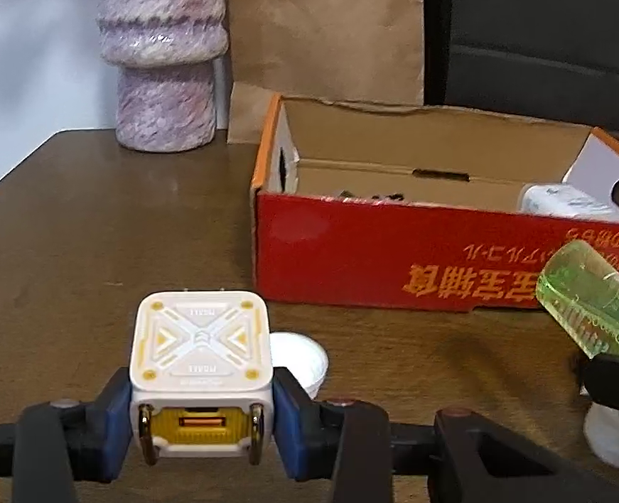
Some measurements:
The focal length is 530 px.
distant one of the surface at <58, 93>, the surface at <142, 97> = the surface at <58, 93>
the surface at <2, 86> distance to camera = 59.1cm
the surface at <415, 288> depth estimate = 30.9cm
